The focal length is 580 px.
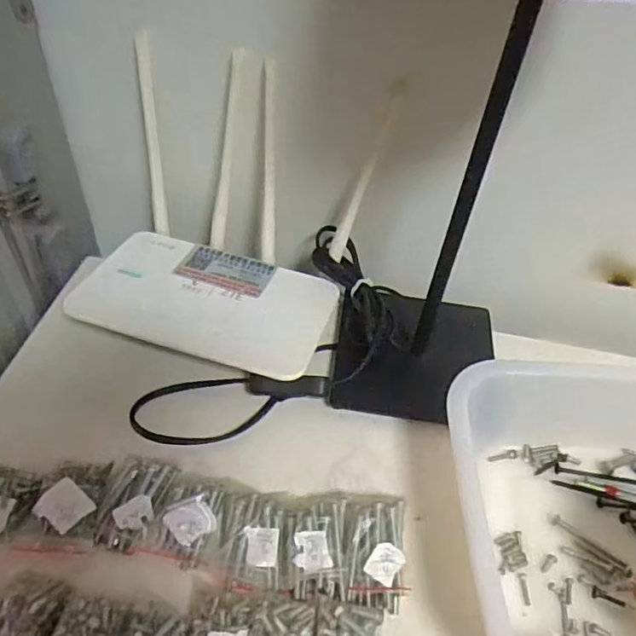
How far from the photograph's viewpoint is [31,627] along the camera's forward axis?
1.028 feet

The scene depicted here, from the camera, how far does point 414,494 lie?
0.404 meters

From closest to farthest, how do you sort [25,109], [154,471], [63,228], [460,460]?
[460,460] → [154,471] → [25,109] → [63,228]

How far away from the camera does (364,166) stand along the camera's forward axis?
0.518 meters

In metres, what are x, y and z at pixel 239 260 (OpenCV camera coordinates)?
(-0.069, -0.051, 0.515)

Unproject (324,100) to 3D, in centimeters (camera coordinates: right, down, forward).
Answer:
(0.5, -18.4, 49.2)

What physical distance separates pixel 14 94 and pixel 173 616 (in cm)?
36.8

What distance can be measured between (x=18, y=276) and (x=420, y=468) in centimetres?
34.1

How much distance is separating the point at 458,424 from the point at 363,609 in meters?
0.122

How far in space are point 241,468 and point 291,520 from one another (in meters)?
0.056

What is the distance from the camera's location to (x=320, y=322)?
1.533 feet

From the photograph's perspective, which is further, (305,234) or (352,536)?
(305,234)

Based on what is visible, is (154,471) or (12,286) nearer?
(154,471)

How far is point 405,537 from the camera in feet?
1.223

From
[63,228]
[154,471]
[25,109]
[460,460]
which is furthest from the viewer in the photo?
[63,228]

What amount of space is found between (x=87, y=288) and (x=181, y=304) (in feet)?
0.245

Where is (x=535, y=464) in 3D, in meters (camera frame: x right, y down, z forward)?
(0.158, 0.106, 0.421)

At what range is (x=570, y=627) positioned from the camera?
1.141 ft

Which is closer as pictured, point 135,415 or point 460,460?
point 460,460

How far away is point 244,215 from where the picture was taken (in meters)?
0.533

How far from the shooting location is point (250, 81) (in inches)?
17.95

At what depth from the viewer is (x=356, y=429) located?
434 millimetres

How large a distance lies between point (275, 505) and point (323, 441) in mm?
69
